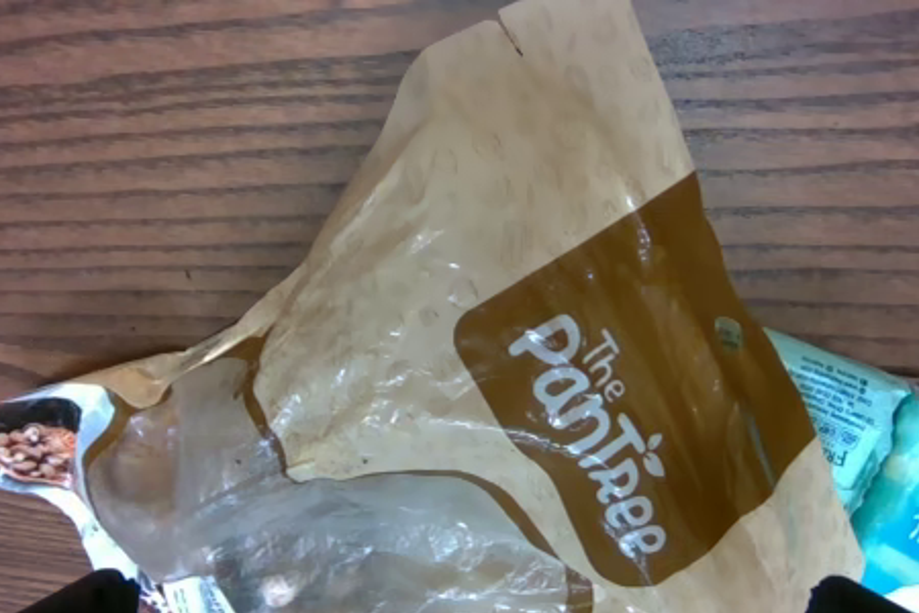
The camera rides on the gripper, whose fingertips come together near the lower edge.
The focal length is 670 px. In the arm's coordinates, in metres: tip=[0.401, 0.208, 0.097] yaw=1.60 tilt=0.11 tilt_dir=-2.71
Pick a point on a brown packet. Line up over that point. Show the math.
Brown packet: at (478, 462)
Spot straight below the gripper: (497, 475)
Error right in the picture ≈ -0.004 m
Error up in the picture ≈ 0.003 m
Picture right, in the arm's axes = (cos(yaw), sin(yaw)) = (cos(1.60), sin(1.60)) = (-0.029, 1.000)
Picture up, in the arm's axes = (-sin(yaw), cos(yaw)) = (-1.000, -0.029)
Move = error right * picture right + error up * picture up = -0.004 * (-0.029, 1.000) + 0.003 * (-1.000, -0.029) = (-0.003, -0.004) m
New position = tip + move = (0.401, 0.208) + (-0.003, -0.004) = (0.398, 0.204) m
Length of the move = sqrt((-0.003)^2 + (-0.004)^2) = 0.005 m
Lined up before the move (within 0.02 m)? 0.005 < 0.02, so yes
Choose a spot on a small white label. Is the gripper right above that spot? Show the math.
Small white label: at (201, 611)
Spot straight below the gripper: (497, 475)
Error right in the picture ≈ -0.084 m
Error up in the picture ≈ -0.062 m
Picture right, in the arm's axes = (cos(yaw), sin(yaw)) = (cos(1.60), sin(1.60)) = (-0.029, 1.000)
Picture up, in the arm's axes = (-sin(yaw), cos(yaw)) = (-1.000, -0.029)
Move = error right * picture right + error up * picture up = -0.084 * (-0.029, 1.000) + (-0.062) * (-1.000, -0.029) = (0.064, -0.082) m
New position = tip + move = (0.401, 0.208) + (0.064, -0.082) = (0.465, 0.126) m
Length of the move = sqrt(0.064^2 + (-0.082)^2) = 0.104 m
Lined up (within 0.02 m)? 0.104 >= 0.02, so no
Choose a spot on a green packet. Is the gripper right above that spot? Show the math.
Green packet: at (854, 395)
Spot straight below the gripper: (497, 475)
Error right in the picture ≈ 0.083 m
Error up in the picture ≈ 0.007 m
Picture right, in the arm's axes = (cos(yaw), sin(yaw)) = (cos(1.60), sin(1.60)) = (-0.029, 1.000)
Picture up, in the arm's axes = (-sin(yaw), cos(yaw)) = (-1.000, -0.029)
Move = error right * picture right + error up * picture up = 0.083 * (-0.029, 1.000) + 0.007 * (-1.000, -0.029) = (-0.009, 0.083) m
New position = tip + move = (0.401, 0.208) + (-0.009, 0.083) = (0.392, 0.291) m
Length of the move = sqrt((-0.009)^2 + 0.083^2) = 0.083 m
Lined up (within 0.02 m)? 0.083 >= 0.02, so no
